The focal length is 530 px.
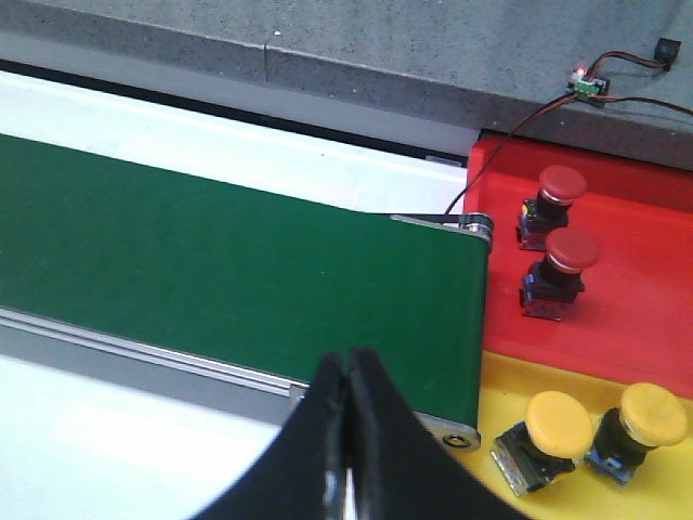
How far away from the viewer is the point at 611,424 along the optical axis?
331 mm

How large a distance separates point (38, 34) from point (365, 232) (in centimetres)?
41.9

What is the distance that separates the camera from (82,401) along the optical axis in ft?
1.208

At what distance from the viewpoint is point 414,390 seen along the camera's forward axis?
12.42 inches

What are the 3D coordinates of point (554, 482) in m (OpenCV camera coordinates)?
(0.138, 0.153, 0.351)

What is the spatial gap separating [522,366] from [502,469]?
7.0 cm

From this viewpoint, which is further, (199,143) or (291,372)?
(199,143)

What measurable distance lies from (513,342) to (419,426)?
323 mm

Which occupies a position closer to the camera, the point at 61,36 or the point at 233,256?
the point at 233,256

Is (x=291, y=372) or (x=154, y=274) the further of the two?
(x=154, y=274)

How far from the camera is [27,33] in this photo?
553mm

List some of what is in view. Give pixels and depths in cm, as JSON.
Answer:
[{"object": "yellow tray", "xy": [509, 374], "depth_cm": 38.3}, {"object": "red tray", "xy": [639, 282], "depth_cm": 46.6}]

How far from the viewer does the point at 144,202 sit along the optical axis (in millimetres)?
395

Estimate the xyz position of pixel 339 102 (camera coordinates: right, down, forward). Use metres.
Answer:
(-0.004, -0.146, 0.537)

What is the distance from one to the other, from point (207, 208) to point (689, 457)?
1.252ft

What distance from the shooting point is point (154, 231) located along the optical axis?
1.243ft

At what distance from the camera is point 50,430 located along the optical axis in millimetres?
354

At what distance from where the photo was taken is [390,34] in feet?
1.761
